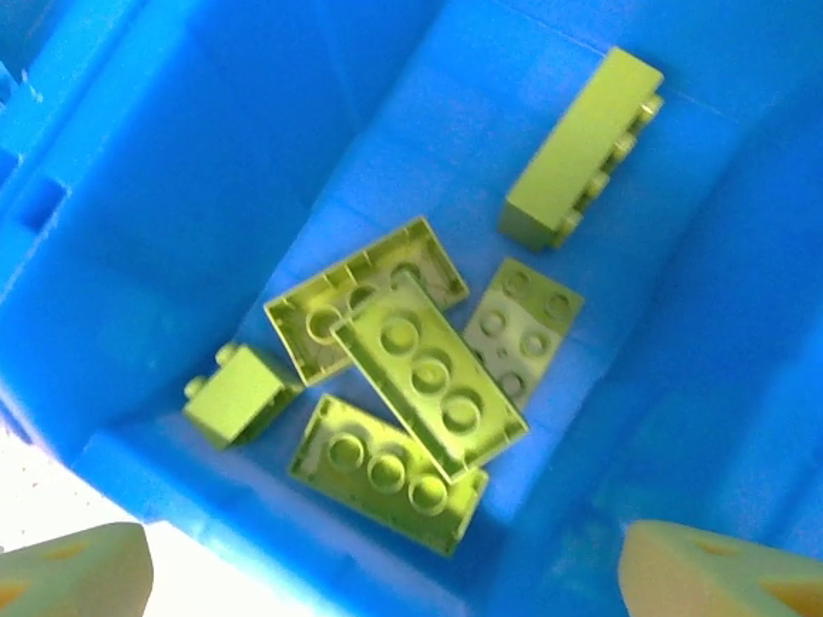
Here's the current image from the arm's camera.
Query: Is the gripper going to be short of the lime green lego at (591, 140) even after moving 30 cm in the direction it points? Reply YES or NO.
Result: NO
Query: fingers to the lime green brick at (524, 315) how far
Answer in centimetres. Digits only.
Result: 12
Query: sideways and vertical correction to aim the gripper at the lime green lego at (591, 140), in centimetres?
Result: right: 7, up: 5
